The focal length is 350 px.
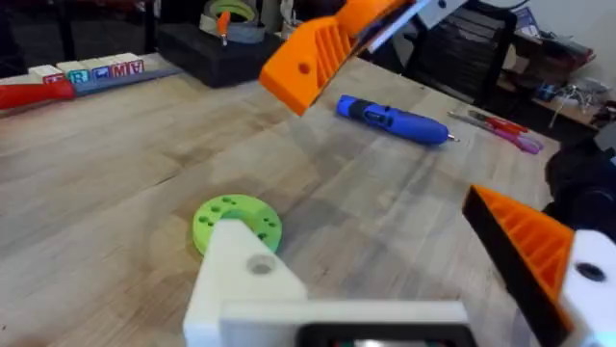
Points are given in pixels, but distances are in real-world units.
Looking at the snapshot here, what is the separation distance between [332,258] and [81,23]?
3315mm

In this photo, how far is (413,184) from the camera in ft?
1.723

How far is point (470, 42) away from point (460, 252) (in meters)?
1.526

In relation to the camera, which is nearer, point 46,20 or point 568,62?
point 568,62

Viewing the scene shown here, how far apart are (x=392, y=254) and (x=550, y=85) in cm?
173.6

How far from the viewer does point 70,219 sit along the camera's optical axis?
0.335 metres

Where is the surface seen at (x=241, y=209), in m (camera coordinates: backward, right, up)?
(-0.373, -0.068, -0.035)

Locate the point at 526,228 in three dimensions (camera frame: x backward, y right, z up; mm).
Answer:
(-132, 84, -20)

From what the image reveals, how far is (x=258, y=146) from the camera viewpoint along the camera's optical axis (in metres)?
0.512

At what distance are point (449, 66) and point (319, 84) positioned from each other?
1654 mm

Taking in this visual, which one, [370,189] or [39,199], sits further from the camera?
[370,189]

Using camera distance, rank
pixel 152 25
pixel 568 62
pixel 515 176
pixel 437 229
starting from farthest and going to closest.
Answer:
pixel 152 25
pixel 568 62
pixel 515 176
pixel 437 229

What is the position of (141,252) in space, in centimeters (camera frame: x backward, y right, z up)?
(-32.4, -15.2, -6.9)

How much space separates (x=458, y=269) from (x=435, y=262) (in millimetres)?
28

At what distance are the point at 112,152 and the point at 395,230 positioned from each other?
35.7 centimetres

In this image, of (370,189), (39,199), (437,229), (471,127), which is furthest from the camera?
(471,127)

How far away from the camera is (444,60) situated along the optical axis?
1739mm

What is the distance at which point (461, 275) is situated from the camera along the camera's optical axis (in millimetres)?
396

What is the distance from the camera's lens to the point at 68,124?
45.0 centimetres

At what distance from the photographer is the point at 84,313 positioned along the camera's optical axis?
0.881 feet

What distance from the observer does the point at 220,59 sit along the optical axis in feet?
1.944

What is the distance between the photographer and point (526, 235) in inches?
5.12

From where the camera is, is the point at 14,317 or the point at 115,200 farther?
the point at 115,200
